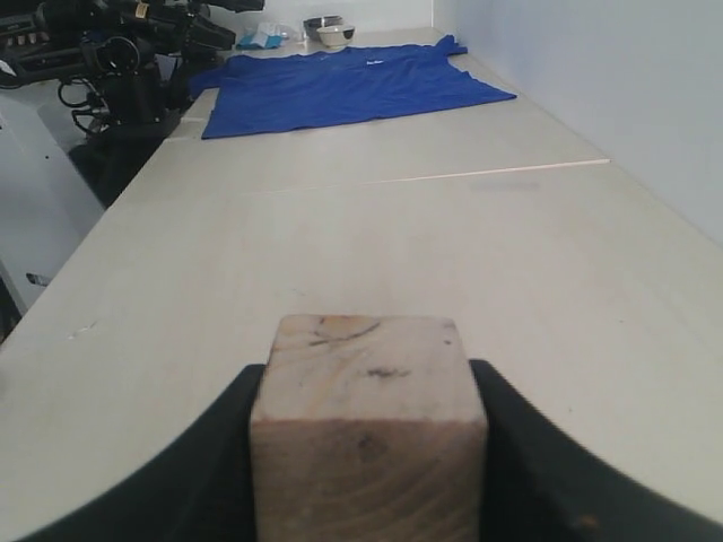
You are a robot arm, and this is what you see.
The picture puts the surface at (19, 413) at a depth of 17.0 inches.
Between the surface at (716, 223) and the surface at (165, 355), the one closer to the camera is the surface at (165, 355).
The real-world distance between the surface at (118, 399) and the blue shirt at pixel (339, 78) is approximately 42.1 inches.
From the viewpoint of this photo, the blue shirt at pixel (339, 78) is 53.3 inches away.
